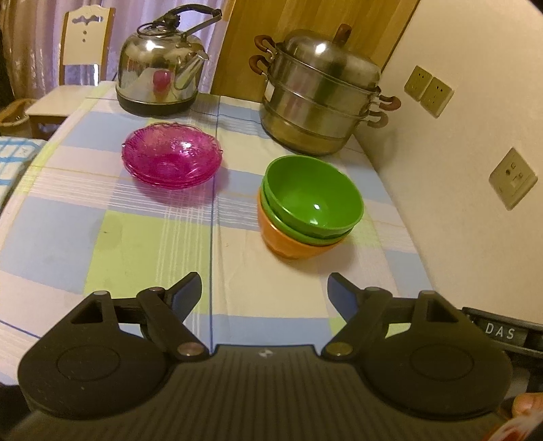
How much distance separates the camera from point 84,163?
1.250ft

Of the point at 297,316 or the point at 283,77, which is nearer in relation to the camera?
the point at 297,316

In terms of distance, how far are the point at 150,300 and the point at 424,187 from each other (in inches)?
24.31

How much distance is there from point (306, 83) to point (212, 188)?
0.957ft

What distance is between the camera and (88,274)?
0.27 meters

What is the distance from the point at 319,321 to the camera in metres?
0.34

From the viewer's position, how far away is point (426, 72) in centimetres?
48.9

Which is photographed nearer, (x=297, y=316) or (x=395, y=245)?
(x=297, y=316)

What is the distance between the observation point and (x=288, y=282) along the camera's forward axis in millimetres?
368

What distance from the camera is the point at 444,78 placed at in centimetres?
44.0

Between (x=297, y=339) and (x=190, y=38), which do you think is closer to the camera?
(x=297, y=339)

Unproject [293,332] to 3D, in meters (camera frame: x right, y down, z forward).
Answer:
(0.037, 0.160, 0.315)

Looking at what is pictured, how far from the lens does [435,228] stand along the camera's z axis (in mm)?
476

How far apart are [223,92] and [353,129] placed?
40.0 centimetres

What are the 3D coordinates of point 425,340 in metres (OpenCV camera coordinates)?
(0.046, 0.036, 0.055)

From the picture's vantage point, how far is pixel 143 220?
35.8 centimetres

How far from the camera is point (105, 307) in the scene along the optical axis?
74 mm

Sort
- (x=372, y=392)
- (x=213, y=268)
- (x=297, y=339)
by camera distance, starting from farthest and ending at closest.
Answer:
(x=213, y=268)
(x=297, y=339)
(x=372, y=392)

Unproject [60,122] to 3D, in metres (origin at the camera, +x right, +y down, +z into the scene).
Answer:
(-1.092, -0.491, 0.951)

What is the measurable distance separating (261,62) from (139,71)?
12.70 inches

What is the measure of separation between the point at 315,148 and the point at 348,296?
1.719 feet

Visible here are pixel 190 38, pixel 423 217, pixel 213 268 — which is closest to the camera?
pixel 213 268

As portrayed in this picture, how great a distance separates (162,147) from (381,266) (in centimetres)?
48.5
